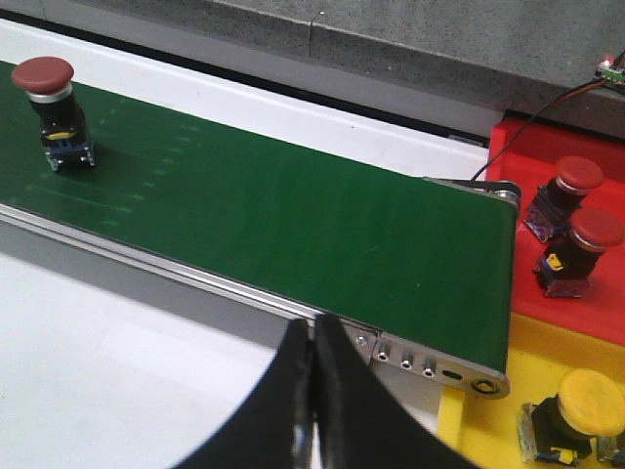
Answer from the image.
What translation, in centimetres, carries the fingertip point onto the yellow button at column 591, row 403? Express it along the camera axes: x right, y up, z backward.
Answer: [15.1, -6.6, -14.9]
